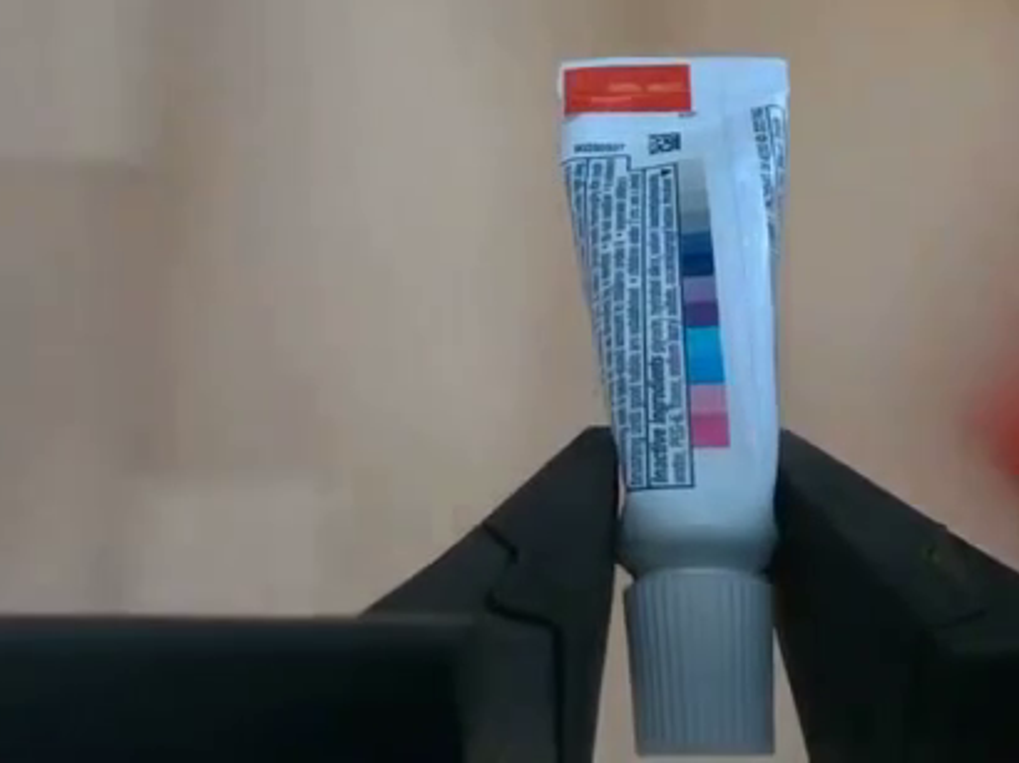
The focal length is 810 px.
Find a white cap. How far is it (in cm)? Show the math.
Pixel: (699, 612)
Edges: (630, 662), (771, 662)
Size in pixels = 771 - 630 = 141 px
Actual size ~ 1.5 cm
Depth = focal length * actual size / size in pixels = 810 * 1.5 / 141 = 8.6 cm
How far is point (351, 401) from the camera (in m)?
0.191
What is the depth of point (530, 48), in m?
0.214
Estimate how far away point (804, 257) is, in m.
0.214
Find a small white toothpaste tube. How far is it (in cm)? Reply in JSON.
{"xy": [672, 127], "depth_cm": 8.9}
